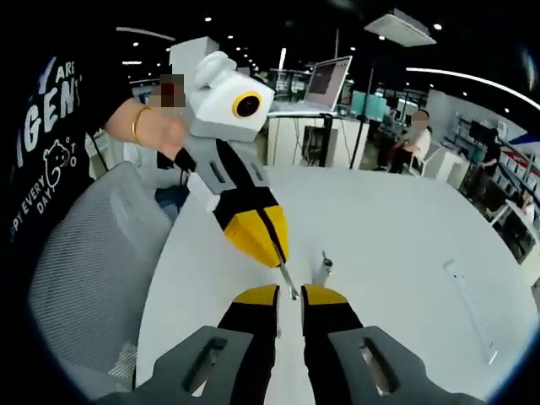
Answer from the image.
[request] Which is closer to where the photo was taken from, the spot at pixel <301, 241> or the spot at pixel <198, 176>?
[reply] The spot at pixel <198, 176>, by the look of it.
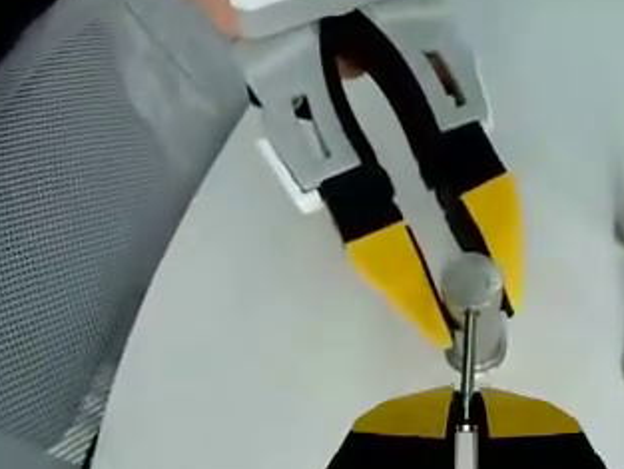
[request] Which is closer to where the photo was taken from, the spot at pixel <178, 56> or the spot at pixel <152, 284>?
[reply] The spot at pixel <152, 284>, by the look of it.
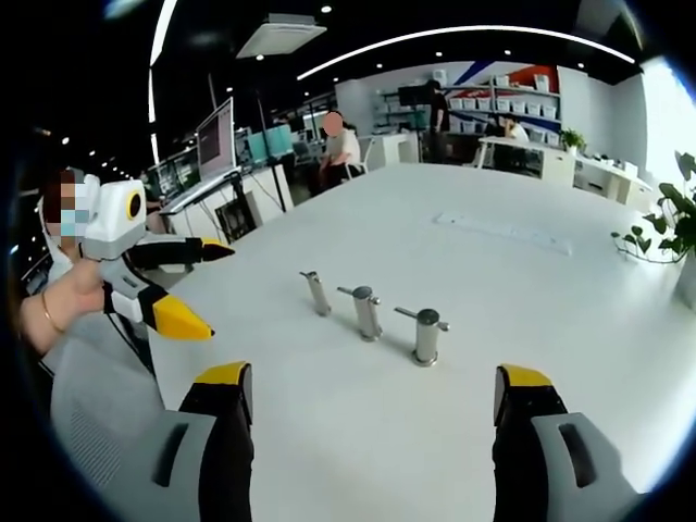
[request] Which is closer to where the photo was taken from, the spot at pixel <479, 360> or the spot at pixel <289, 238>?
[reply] The spot at pixel <479, 360>, by the look of it.
